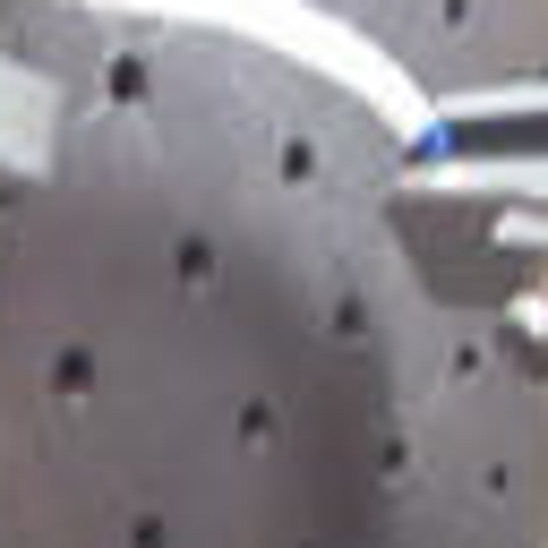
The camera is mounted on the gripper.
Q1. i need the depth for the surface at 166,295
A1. 14.2 cm

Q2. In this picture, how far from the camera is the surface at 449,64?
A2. 18.1 cm

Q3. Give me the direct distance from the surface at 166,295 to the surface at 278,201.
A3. 2.5 cm

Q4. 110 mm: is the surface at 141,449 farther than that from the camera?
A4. Yes

